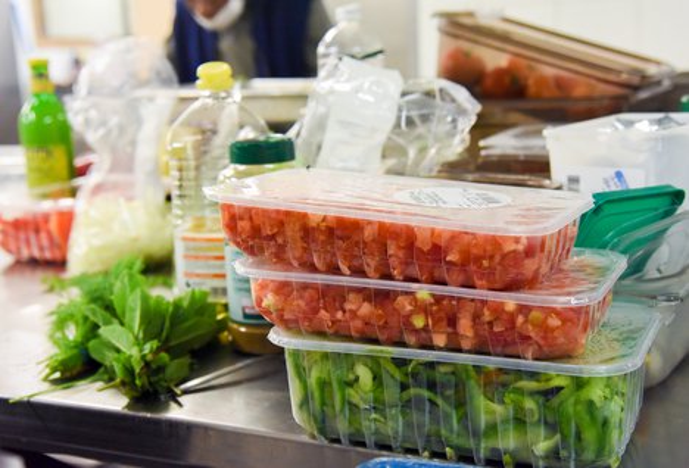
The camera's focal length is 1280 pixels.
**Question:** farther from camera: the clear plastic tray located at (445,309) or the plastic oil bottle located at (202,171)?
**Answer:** The plastic oil bottle.

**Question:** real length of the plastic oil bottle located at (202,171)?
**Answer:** 0.233 m.

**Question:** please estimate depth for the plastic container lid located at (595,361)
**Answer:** 0.929 m.

